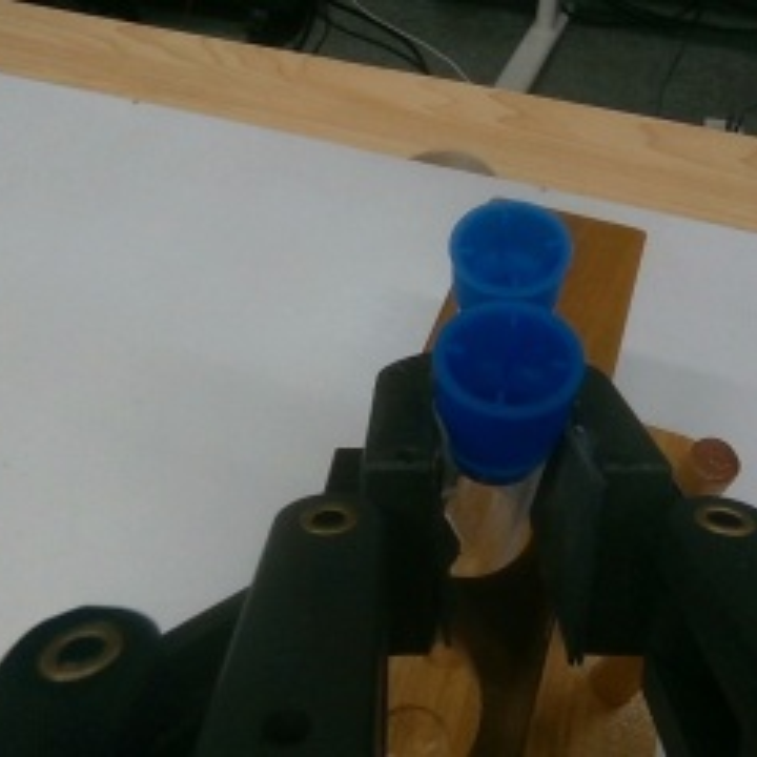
How far is the blue cap at <509, 364> from me, looking through this camera? Spell it out. -> Eight centimetres.
how wide is the blue cap at <509, 364>, more than 4 centimetres? Write 1 for yes and 0 for no. -> 0
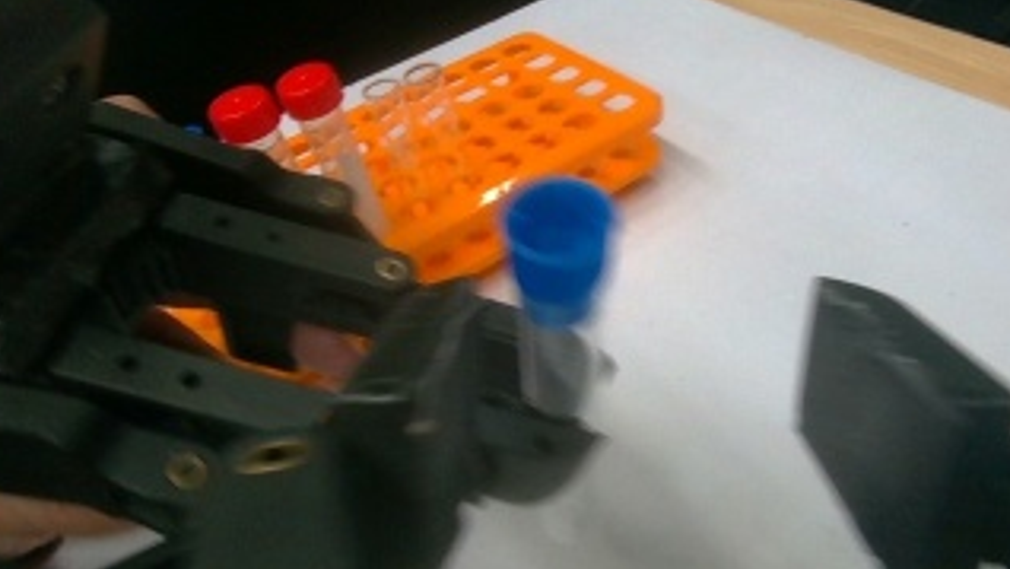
How far is the red cap at <309, 81> from me, looking through this camera? Spell it out. -> Twenty-three centimetres.
how wide is the red cap at <309, 81>, more than 4.5 centimetres? Write 1 for yes and 0 for no. -> 0
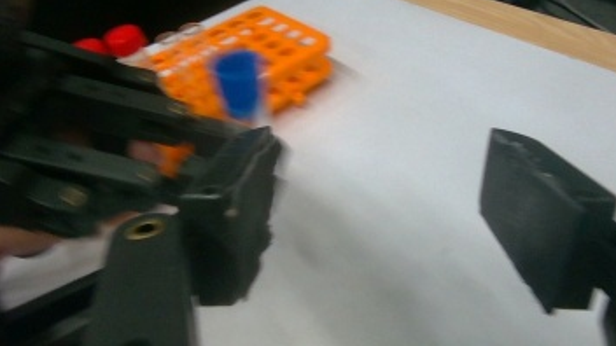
How far is the red cap at <126, 39> from me, looking through this camera? Spell it out. -> Twenty-four centimetres.
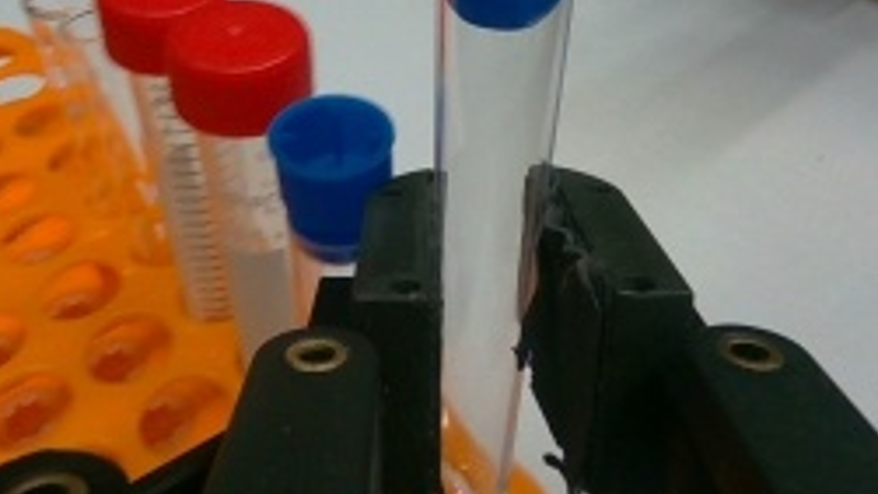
How far is the blue cap at <330, 134> from me, looking through this camera? Spell it out. -> Ten centimetres.
